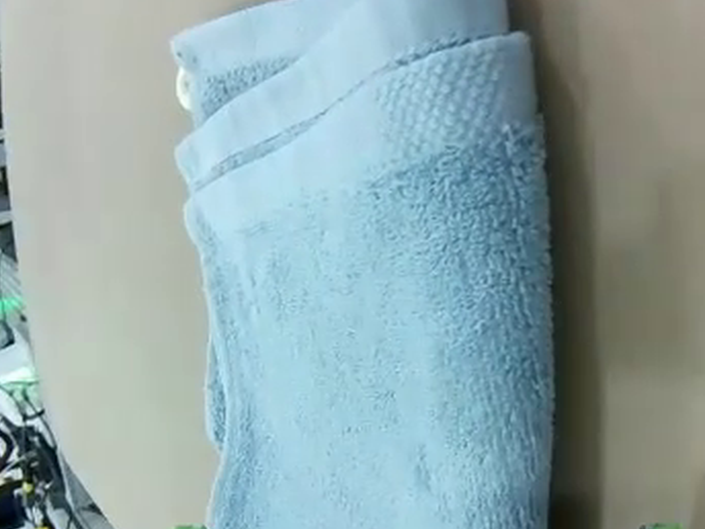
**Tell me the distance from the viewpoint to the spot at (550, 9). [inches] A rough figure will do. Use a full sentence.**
The distance between the lens and the spot at (550, 9) is 6 in.

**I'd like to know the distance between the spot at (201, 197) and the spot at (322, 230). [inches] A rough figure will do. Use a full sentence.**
In the real scene, the spot at (201, 197) and the spot at (322, 230) are separated by 4 in, point to point.

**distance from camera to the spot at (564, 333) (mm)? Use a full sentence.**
The camera sees the spot at (564, 333) at a depth of 160 mm.

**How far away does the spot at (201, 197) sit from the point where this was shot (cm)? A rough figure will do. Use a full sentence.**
The depth of the spot at (201, 197) is 26 cm.

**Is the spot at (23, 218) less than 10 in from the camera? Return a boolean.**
False

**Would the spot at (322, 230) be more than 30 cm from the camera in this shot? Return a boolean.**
False

